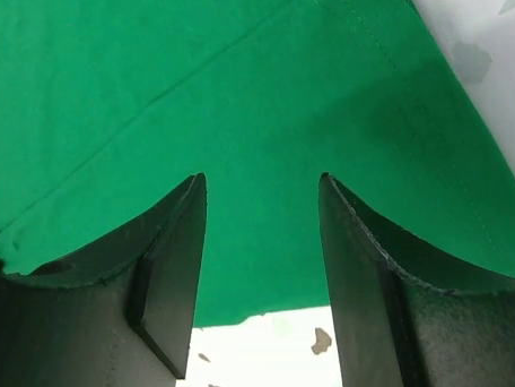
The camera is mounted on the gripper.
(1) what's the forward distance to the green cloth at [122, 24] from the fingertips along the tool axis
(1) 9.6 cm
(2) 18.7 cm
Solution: (1)
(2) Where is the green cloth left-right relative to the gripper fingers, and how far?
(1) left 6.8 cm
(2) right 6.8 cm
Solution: (1)
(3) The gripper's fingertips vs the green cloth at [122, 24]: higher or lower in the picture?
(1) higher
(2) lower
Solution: (2)
